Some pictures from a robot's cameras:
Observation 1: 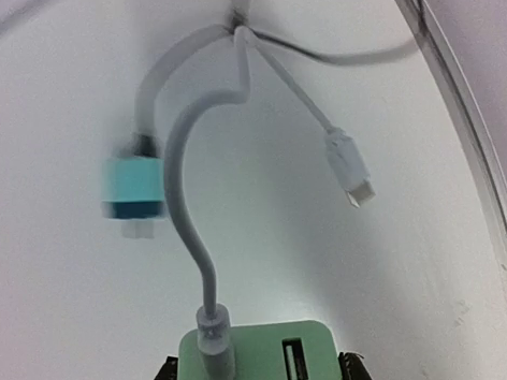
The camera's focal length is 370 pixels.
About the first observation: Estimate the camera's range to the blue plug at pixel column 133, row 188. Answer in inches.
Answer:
~10.5 in
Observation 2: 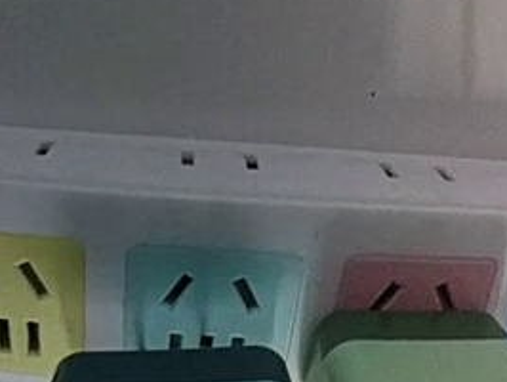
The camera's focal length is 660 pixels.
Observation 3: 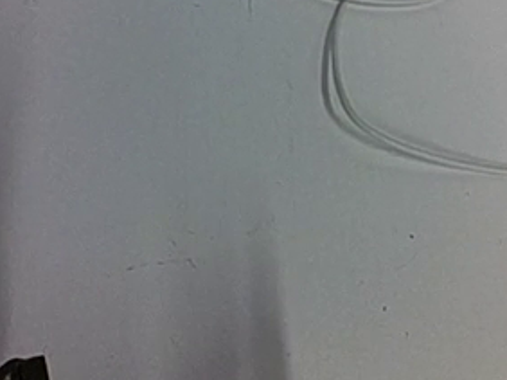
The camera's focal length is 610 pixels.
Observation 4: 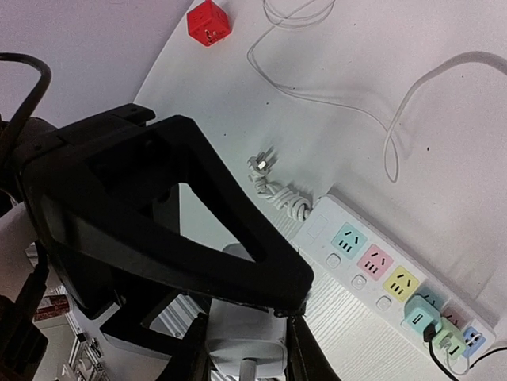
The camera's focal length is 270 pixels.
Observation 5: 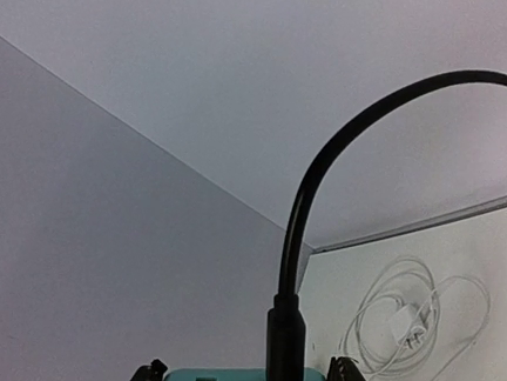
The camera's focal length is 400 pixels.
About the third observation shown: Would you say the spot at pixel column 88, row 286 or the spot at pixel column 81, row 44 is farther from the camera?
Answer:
the spot at pixel column 81, row 44
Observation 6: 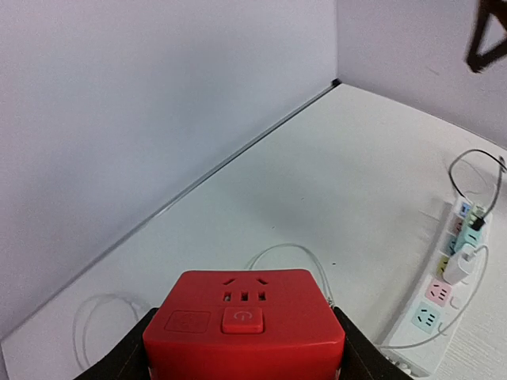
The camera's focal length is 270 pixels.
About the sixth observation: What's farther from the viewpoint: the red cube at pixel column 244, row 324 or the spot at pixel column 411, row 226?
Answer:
the spot at pixel column 411, row 226
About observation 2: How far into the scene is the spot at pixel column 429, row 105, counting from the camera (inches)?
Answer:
~5.8 in
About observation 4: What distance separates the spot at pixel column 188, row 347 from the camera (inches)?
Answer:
~2.8 in
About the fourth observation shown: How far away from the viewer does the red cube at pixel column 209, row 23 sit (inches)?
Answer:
~16.8 in
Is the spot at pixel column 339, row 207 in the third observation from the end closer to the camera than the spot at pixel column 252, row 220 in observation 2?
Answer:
no
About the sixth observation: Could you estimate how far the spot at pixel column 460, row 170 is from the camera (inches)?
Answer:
~17.5 in
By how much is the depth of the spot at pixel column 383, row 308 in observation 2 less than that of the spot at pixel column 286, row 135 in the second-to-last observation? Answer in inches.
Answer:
17.6 in
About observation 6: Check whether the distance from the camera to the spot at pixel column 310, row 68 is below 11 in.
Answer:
no
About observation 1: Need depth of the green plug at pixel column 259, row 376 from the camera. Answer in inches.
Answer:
~3.0 in
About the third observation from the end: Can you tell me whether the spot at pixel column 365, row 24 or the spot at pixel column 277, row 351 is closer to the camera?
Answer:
the spot at pixel column 277, row 351
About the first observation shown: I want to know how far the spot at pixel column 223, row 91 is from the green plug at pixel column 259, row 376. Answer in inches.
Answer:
~9.7 in
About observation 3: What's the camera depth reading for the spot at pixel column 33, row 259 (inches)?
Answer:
~7.9 in
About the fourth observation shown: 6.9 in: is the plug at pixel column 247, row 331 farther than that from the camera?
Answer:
no
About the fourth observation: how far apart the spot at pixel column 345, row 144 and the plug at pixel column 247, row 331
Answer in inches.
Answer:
~12.5 in
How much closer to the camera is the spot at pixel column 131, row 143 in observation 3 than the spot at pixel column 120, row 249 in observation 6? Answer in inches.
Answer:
8.9 in
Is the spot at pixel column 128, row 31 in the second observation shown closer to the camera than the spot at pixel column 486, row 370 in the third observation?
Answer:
yes
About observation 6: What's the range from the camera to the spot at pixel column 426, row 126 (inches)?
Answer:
~22.0 in
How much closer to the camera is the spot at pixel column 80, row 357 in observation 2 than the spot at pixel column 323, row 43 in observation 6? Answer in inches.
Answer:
22.3 in
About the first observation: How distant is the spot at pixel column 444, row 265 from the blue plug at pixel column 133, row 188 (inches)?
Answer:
~10.0 in
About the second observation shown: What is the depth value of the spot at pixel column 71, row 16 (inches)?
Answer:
~5.2 in
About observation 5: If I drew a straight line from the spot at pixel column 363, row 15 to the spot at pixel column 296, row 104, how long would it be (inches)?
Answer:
~6.5 in
